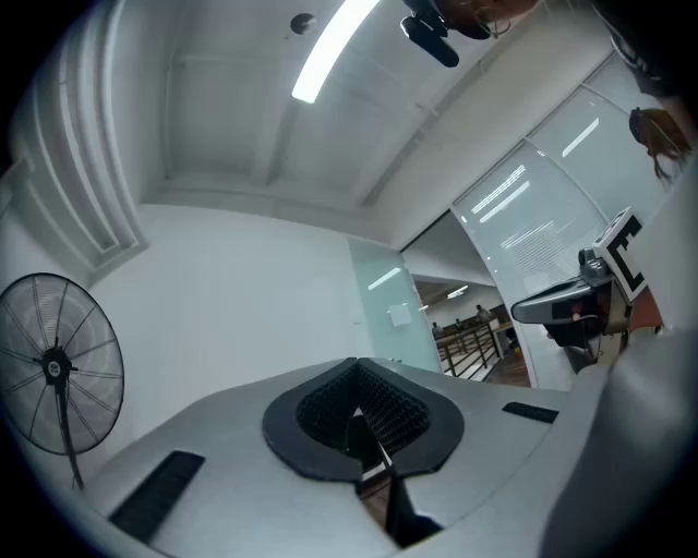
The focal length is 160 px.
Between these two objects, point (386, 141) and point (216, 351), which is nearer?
point (216, 351)

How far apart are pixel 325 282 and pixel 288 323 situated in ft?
1.702

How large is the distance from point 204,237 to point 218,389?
1.202 m

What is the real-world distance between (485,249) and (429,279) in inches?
67.25

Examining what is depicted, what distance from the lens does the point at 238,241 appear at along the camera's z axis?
1.269 m

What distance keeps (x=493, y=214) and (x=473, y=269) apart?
13.598 feet

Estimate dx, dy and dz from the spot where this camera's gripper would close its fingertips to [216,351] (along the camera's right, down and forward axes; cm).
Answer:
(-89.8, 41.9, 72.7)

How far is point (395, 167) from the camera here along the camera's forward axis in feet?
7.547

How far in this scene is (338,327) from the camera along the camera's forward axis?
1.379m

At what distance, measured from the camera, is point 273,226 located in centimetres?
154.0

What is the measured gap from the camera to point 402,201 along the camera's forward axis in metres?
2.268

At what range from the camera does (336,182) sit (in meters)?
2.398

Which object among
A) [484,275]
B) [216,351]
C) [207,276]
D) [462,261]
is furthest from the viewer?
[484,275]

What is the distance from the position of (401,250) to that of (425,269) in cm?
92.7

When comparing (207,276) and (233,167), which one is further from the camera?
(233,167)

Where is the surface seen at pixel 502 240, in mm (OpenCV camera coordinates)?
(1371, -357, 1202)

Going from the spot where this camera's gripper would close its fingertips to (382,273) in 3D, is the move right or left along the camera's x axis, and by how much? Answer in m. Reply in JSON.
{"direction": "right", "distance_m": 0.317}

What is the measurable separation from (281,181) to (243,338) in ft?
7.002

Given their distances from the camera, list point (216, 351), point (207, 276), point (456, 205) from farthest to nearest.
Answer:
point (456, 205)
point (207, 276)
point (216, 351)

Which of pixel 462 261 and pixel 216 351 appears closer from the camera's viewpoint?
pixel 216 351

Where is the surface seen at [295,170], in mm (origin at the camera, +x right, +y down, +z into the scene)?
(-832, -1538, 2021)

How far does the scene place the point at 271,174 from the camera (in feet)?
6.107

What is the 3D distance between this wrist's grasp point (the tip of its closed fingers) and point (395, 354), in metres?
1.498

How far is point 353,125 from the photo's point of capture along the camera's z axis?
1631 millimetres

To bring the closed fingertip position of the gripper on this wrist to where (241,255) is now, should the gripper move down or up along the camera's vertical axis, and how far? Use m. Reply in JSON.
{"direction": "up", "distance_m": 0.251}

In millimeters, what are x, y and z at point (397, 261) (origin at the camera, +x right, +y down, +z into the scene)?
(583, -238, 2151)

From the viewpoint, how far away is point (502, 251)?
1.207 meters
